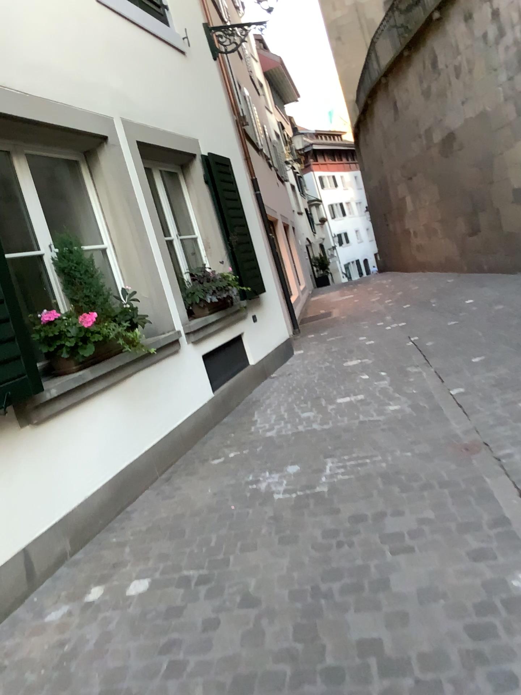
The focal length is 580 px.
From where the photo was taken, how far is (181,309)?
15.6 feet

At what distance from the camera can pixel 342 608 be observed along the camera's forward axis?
6.87 ft

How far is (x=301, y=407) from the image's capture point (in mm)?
4906

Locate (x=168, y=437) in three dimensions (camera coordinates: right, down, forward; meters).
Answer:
(-0.65, 0.69, 4.12)

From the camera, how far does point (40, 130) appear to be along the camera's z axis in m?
3.64

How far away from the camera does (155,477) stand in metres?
3.87

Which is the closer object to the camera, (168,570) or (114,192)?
(168,570)

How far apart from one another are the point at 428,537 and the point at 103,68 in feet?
13.0

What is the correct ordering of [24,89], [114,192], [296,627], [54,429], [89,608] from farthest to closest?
[114,192] > [24,89] > [54,429] > [89,608] > [296,627]

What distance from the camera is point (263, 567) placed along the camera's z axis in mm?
2488

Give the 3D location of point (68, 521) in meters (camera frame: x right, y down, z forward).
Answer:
(-0.98, 0.93, 2.95)

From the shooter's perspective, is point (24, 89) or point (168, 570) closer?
point (168, 570)

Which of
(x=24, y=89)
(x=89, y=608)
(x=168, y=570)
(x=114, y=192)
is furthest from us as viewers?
(x=114, y=192)

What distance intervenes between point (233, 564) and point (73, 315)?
1.83m

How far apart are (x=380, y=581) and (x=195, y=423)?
2563mm

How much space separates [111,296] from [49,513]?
1.57 m

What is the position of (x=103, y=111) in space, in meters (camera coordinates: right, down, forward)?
(-1.13, -1.65, 4.17)

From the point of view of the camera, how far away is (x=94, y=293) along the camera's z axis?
3678mm

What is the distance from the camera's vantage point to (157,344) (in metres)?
4.39

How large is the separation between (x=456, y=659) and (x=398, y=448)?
71.7 inches

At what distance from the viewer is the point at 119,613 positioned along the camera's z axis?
238cm

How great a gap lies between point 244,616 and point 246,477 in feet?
4.58

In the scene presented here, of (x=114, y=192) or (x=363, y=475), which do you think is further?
(x=114, y=192)
